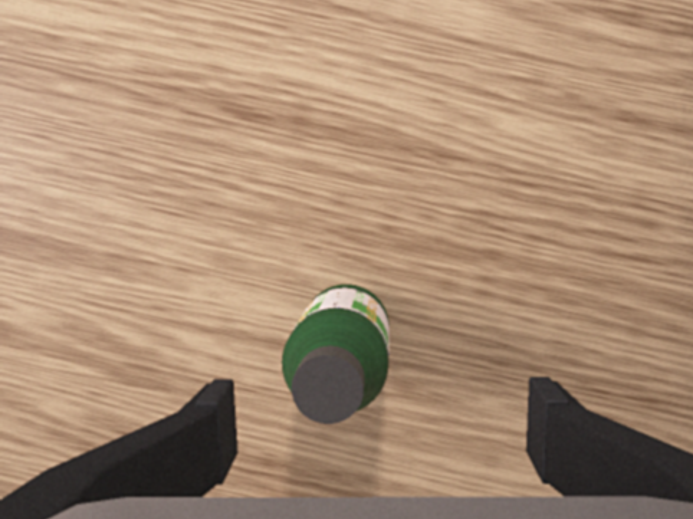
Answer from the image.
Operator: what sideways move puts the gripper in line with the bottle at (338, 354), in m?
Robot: Looks like 0.017 m to the left.
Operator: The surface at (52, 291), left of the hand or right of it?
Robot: The surface at (52, 291)? left.
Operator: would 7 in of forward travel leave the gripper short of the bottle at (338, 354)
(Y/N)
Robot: N.
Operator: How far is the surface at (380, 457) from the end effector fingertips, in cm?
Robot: 19.5 cm, roughly.
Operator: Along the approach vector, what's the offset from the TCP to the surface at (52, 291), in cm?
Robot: 17.2 cm along the approach axis.
